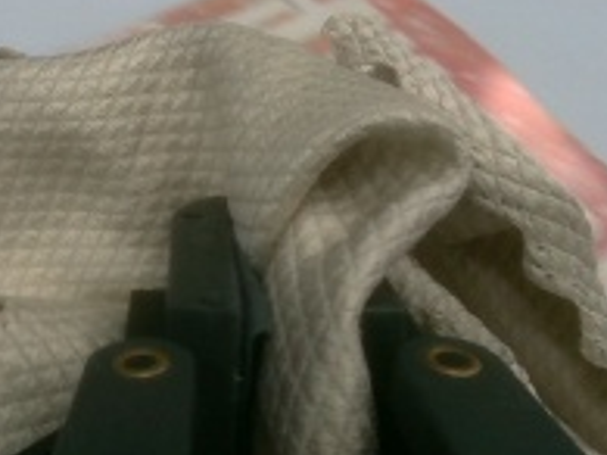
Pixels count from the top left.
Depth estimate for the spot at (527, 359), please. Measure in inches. About 3.9 in from the camera.
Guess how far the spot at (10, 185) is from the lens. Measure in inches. It's roughly 3.5 in from the lens.
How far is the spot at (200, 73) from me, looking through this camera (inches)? About 3.7 in from the camera.
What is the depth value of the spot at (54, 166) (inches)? About 3.6 in.
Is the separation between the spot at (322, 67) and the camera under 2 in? No.
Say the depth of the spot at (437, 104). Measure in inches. The camera is 3.8 in from the spot at (437, 104).
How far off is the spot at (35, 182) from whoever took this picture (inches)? It's 3.5 in away.
